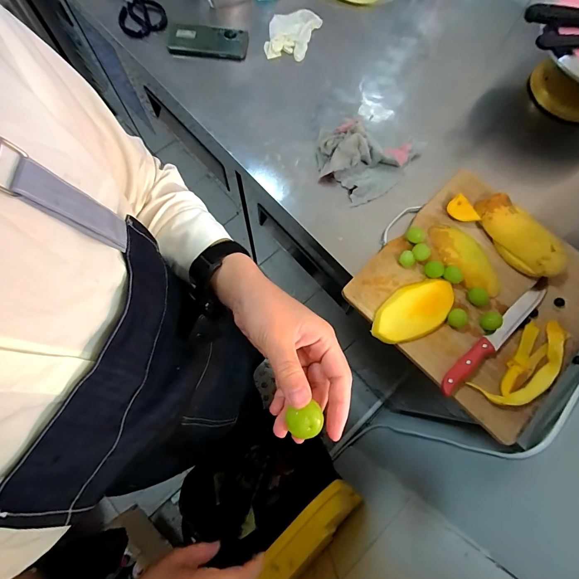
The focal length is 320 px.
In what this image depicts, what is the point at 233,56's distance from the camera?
0.697 meters

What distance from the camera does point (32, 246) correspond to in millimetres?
187

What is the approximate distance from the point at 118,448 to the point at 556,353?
2.025ft

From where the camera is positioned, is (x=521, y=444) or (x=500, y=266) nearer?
(x=521, y=444)

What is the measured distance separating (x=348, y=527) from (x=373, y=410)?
547 millimetres

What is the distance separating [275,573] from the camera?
0.497m

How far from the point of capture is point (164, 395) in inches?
11.08

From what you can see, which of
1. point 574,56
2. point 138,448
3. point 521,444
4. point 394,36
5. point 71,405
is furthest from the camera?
point 394,36

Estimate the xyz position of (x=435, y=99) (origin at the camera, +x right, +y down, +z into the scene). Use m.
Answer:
(0.365, -0.475, 0.810)

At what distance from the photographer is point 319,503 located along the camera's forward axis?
1.812 feet

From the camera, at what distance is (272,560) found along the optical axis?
1.657ft

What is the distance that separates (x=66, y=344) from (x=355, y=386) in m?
1.189

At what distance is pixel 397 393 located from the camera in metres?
0.960

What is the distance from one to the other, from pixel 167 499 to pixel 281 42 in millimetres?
1404

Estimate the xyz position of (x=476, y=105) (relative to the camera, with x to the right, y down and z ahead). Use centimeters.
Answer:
(45.1, -44.2, 78.1)

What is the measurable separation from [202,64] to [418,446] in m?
0.992

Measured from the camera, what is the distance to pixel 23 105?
18.2cm

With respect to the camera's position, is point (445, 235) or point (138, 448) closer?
point (138, 448)

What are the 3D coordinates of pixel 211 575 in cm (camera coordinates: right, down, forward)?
(-7.2, 26.3, 29.8)

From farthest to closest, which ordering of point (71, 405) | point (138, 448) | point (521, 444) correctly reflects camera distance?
point (521, 444)
point (138, 448)
point (71, 405)

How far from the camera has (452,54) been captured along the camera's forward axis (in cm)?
76.8

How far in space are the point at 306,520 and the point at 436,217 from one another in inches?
22.46

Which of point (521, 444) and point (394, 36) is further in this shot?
point (394, 36)
